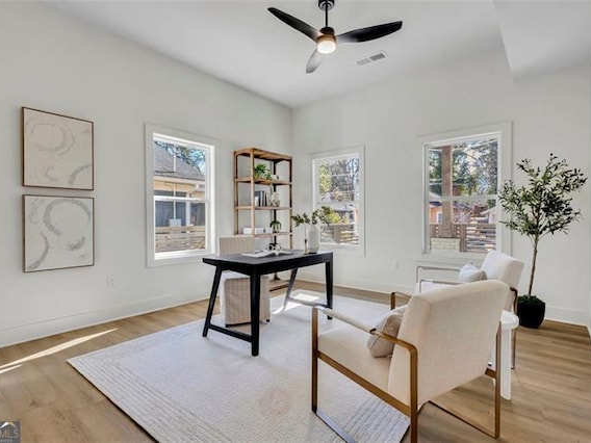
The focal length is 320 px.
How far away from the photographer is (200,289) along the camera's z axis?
14.2 feet

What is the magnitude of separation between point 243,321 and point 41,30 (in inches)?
133

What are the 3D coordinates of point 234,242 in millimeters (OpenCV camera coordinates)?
(-700, 245, 3662)

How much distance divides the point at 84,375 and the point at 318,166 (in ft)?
14.2

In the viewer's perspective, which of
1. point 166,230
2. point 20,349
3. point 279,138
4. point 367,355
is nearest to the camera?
point 367,355

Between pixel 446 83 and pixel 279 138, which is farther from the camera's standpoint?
pixel 279 138

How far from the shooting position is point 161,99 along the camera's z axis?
3925 mm

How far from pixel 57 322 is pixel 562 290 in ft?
17.0

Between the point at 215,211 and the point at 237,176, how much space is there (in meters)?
0.67

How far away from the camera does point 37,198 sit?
9.47ft

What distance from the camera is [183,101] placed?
416 centimetres

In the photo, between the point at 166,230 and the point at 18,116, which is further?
the point at 166,230

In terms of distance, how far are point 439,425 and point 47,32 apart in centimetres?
443

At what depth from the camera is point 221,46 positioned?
367cm

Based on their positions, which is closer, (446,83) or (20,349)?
(20,349)

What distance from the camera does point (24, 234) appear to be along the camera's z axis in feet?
9.24

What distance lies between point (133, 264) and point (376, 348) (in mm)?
3093

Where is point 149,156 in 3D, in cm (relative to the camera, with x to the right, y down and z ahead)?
(-175, -78, 379)

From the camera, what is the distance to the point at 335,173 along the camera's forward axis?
5361 mm

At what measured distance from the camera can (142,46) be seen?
3692mm

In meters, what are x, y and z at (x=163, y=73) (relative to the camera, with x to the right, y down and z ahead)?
(-1.63, -1.83, 3.92)

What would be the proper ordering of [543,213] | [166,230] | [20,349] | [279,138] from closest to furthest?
[20,349], [543,213], [166,230], [279,138]

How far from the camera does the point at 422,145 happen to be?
4.36 m
